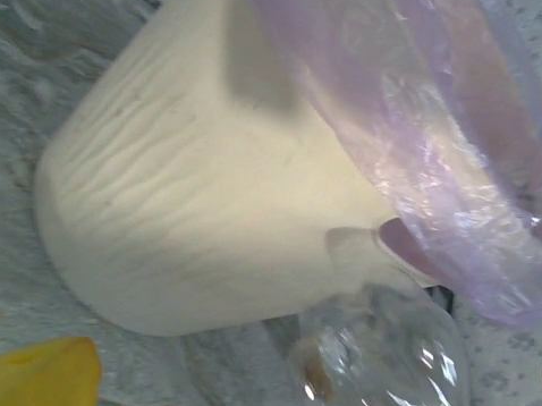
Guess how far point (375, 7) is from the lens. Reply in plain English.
The z-distance from the camera to point (375, 7) is 14 cm.
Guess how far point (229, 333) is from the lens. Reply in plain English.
The z-distance from the camera to point (229, 333) is 43 cm.
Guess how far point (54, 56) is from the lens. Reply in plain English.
The z-distance from the camera to point (54, 56) is 40 cm.
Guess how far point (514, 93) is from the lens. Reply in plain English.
The z-distance from the camera to point (514, 93) is 34 cm.
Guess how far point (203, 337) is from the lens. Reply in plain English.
The z-distance from the camera to point (203, 337) is 41 cm.
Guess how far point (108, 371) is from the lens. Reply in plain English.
The z-distance from the camera to point (108, 371) is 34 cm.
